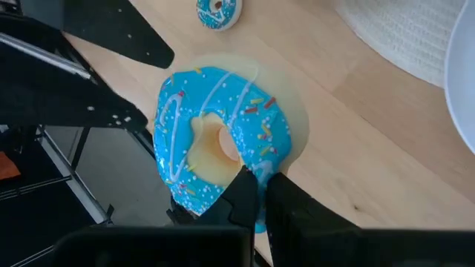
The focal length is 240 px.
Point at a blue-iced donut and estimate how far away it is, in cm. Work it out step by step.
Pixel: (220, 21)
Edge pixels: (198, 15), (239, 15)
Apparent size = 239 - 198 = 41 px
True size ≈ 4.3 cm
Distance from the camera = focal length * true size / apparent size = 240 * 4.3 / 41 = 25.2 cm
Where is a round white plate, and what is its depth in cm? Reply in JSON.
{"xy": [461, 52], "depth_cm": 15.6}
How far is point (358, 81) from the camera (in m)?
0.202
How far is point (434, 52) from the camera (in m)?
0.174
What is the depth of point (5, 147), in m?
0.504
